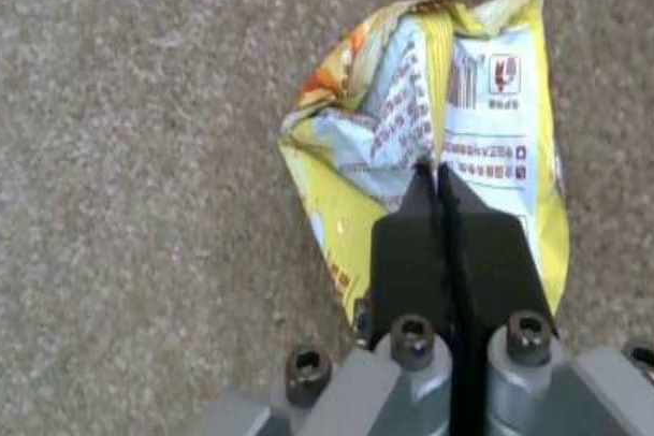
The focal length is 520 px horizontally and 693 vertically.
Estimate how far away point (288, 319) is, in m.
0.159
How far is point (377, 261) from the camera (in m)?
0.110
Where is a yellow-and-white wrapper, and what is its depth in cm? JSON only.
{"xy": [437, 82], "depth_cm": 13.6}
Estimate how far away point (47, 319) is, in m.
0.181
